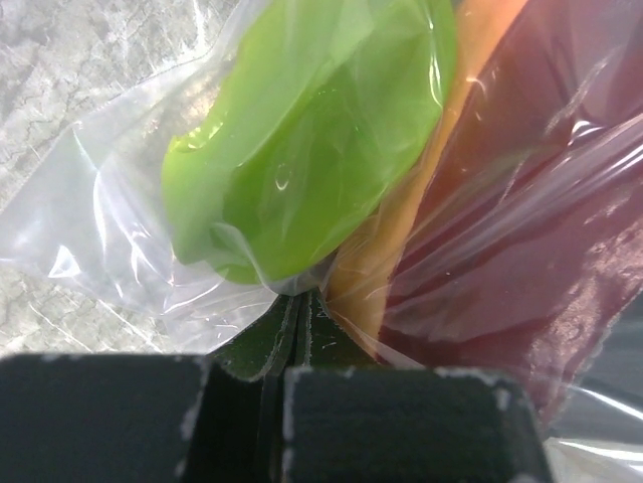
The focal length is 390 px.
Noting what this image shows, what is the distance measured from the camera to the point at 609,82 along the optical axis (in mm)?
149

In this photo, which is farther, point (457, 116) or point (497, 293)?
point (497, 293)

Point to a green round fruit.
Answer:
(311, 131)

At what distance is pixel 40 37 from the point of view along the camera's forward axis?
12.0 cm

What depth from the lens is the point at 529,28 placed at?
0.14m

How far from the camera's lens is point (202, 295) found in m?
0.16

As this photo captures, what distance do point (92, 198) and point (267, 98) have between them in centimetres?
7.6

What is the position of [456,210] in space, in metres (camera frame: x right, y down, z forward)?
(0.058, -0.014, 0.168)

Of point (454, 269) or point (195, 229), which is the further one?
point (454, 269)

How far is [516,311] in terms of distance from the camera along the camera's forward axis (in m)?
0.19

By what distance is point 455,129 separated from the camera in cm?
15.5

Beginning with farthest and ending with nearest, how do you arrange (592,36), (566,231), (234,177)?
(566,231), (592,36), (234,177)

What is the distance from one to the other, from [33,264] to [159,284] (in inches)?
1.84

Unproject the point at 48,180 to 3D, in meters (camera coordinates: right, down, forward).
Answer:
(-0.095, -0.022, 0.137)

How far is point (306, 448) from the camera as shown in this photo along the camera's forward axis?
2.9 centimetres

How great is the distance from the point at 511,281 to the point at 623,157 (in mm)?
67

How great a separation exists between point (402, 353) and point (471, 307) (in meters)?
0.04

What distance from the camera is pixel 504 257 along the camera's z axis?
6.97 inches
